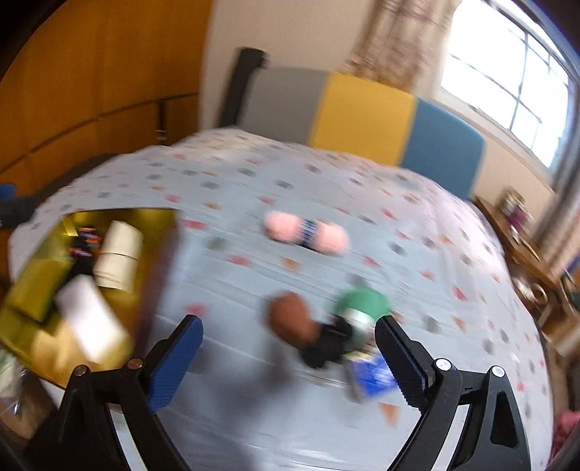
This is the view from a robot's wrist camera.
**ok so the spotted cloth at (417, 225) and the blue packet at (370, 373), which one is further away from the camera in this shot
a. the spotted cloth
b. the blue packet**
a

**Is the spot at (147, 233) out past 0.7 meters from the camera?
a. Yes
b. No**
b

